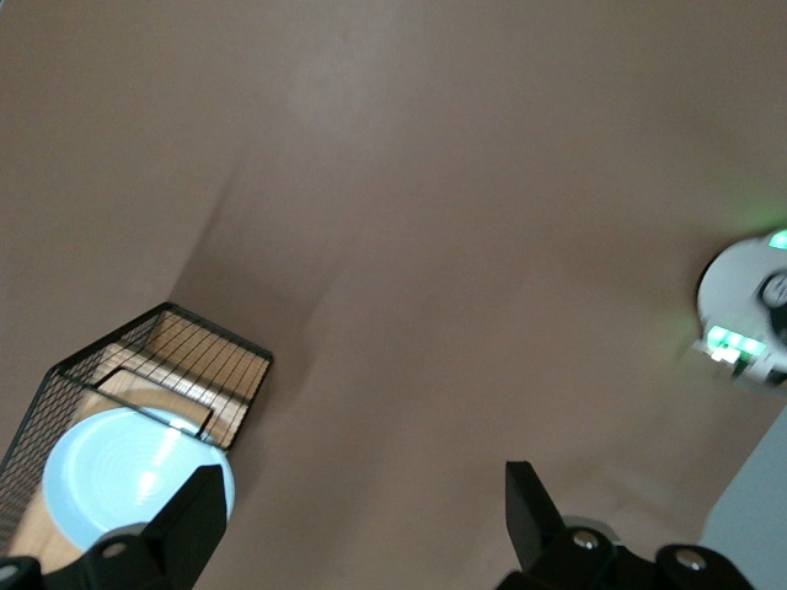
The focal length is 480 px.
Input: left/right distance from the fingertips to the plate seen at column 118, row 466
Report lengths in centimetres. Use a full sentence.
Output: The side-to-side move that centers the gripper on the plate seen at column 118, row 466 is 26.0 centimetres left.
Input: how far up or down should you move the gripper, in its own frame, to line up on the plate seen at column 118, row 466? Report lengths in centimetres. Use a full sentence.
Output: The gripper's vertical error to the plate seen at column 118, row 466, expressed in its own frame, is 14.2 centimetres down.
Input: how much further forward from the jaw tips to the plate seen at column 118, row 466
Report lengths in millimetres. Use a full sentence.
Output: The forward distance from the fingertips along the gripper's pointing direction to the plate seen at column 118, row 466 is 289 millimetres.
